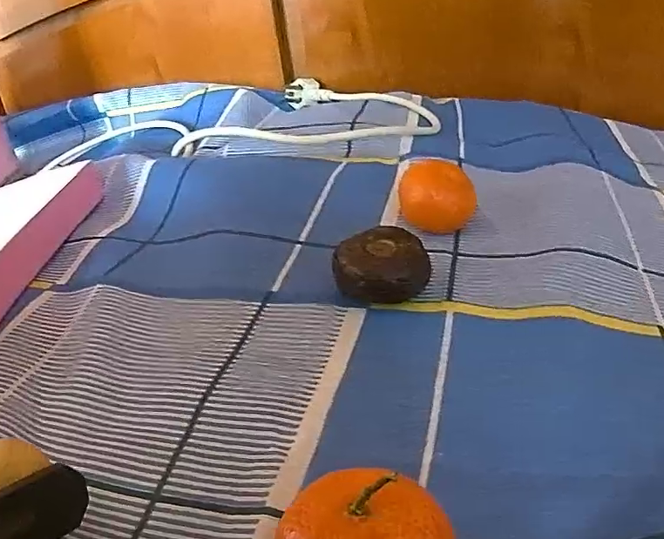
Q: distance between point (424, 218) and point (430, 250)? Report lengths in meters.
0.019 meters
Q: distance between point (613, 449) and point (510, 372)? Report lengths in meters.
0.046 meters
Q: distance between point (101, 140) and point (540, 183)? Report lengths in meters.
0.382 meters
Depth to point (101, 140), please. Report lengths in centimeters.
46.8 centimeters
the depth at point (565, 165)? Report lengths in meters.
0.321 meters
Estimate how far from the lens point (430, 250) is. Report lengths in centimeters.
25.2 centimeters
